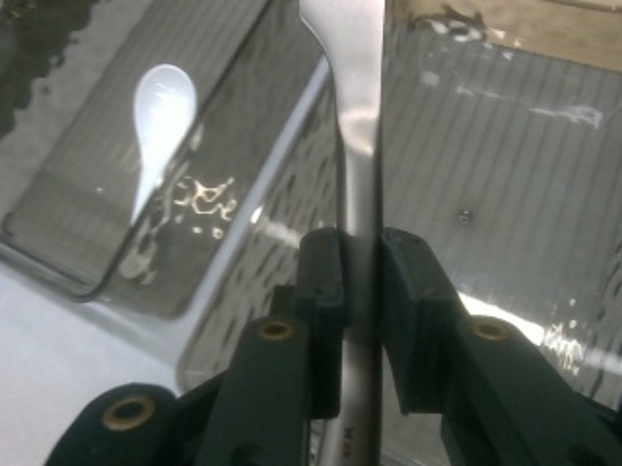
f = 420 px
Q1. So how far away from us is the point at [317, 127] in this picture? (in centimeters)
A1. ~19.4 centimeters.

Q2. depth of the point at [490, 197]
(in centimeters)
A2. ~23.2 centimeters.

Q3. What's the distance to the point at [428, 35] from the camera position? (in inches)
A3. ~10.7 inches.

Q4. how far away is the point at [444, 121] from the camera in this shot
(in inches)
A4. ~9.9 inches.

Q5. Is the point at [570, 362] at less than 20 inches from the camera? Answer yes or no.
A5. Yes.

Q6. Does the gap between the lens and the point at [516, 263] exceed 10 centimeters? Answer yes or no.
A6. Yes.

